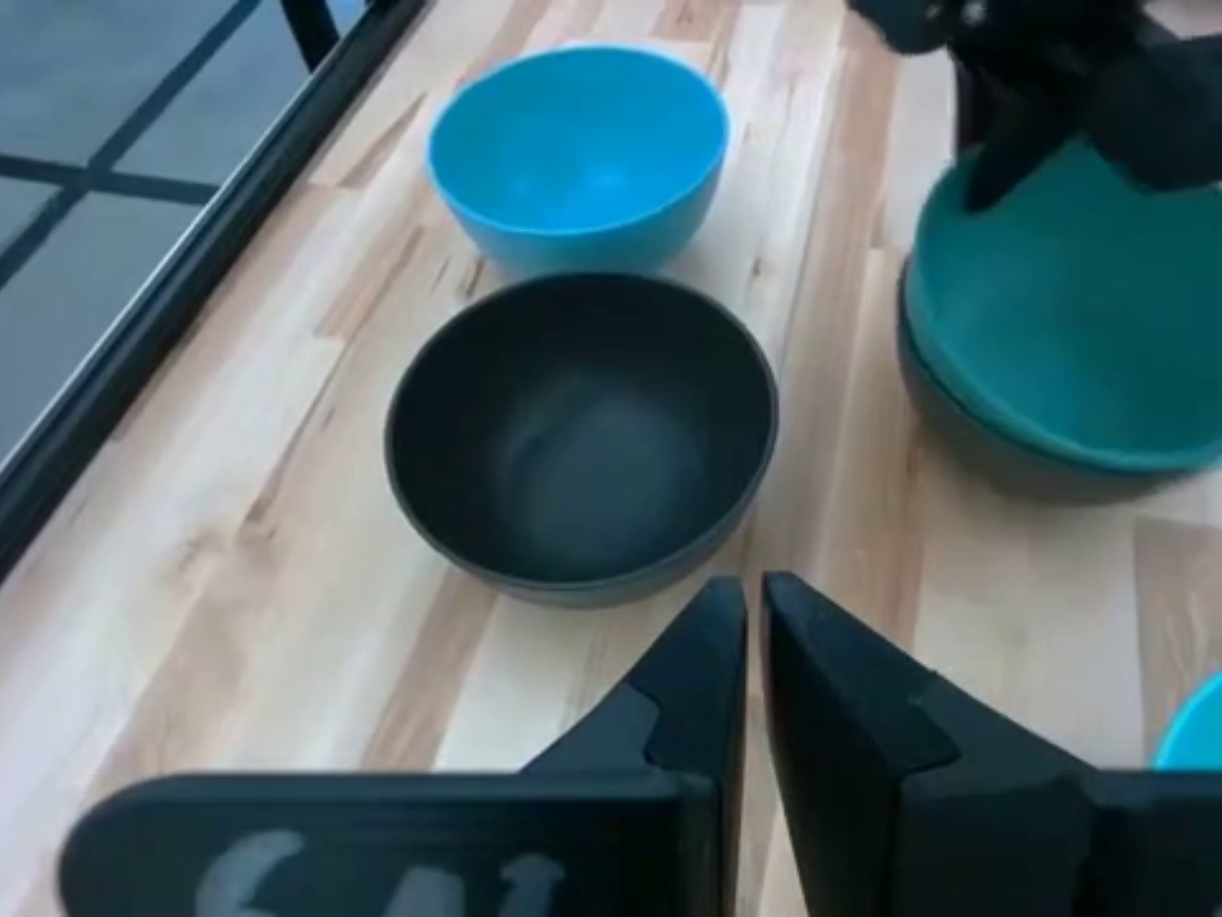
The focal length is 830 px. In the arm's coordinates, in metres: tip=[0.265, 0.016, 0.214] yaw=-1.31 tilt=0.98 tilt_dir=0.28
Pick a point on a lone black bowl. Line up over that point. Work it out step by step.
Lone black bowl: pixel (581, 436)
Where the gripper would land: (717, 893)
Error right in the image ≈ -0.056 m
Error up in the image ≈ 0.185 m
Image right, in the arm's axes = (cos(yaw), sin(yaw)) = (cos(-1.31), sin(-1.31)) = (0.258, -0.966)
Image up, in the arm's axes = (-sin(yaw), cos(yaw)) = (0.966, 0.258)
Move = error right × image right + error up × image up = -0.056 × (0.258, -0.966) + 0.185 × (0.966, 0.258) = (0.164, 0.102) m
Target = tip + move = (0.265, 0.016) + (0.164, 0.102) = (0.429, 0.118) m
Distance to move = √(0.164² + 0.102²) = 0.193 m
Lined up before moving (within 0.02 m)? 0.193 ≥ 0.02, so no
